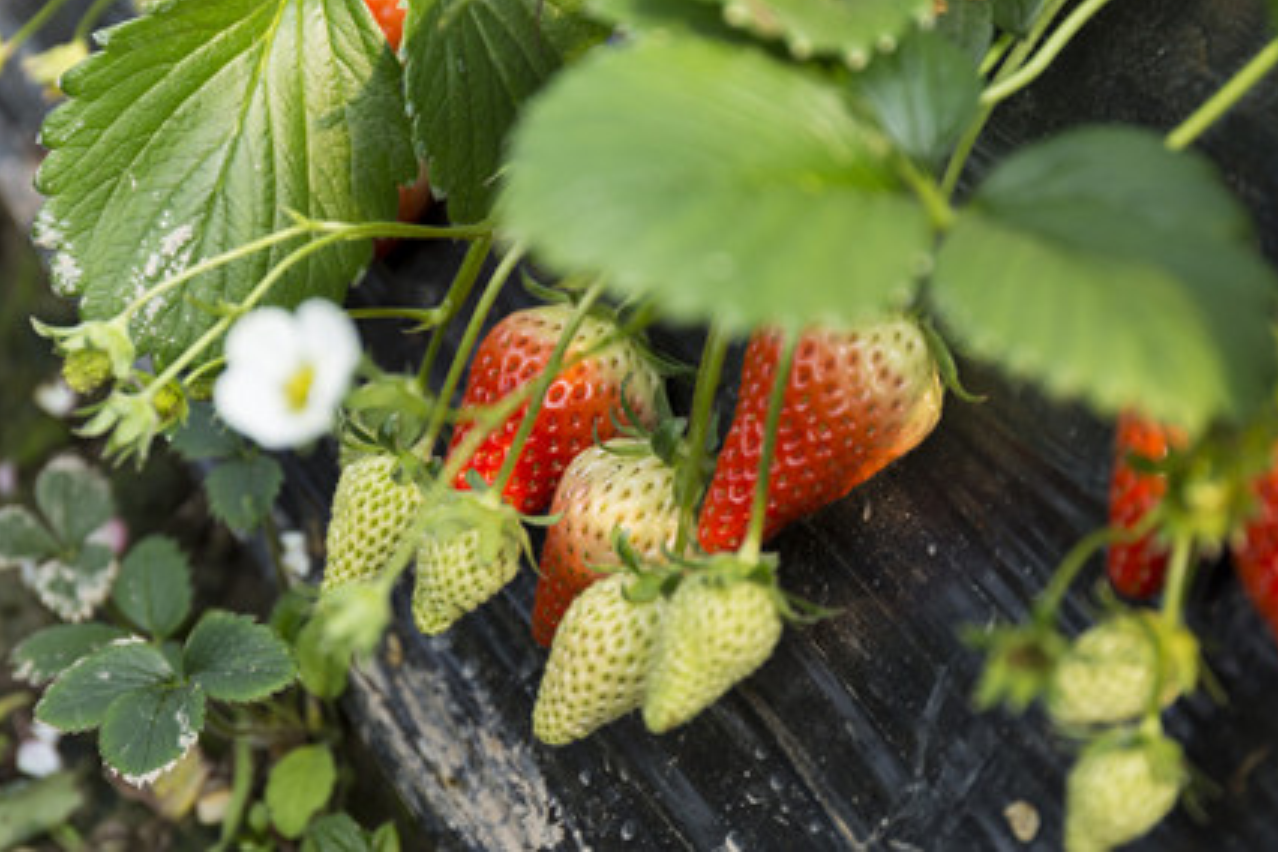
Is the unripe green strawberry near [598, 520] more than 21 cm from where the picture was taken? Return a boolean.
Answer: true
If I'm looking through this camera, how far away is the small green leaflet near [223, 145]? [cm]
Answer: around 41.2 cm
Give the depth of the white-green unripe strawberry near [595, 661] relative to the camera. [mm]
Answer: around 367 mm
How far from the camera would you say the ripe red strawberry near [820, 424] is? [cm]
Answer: around 36.4 cm
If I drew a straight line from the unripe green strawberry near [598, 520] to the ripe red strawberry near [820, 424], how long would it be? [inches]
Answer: around 1.6 in
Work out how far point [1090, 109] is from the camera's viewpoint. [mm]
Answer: around 385 mm
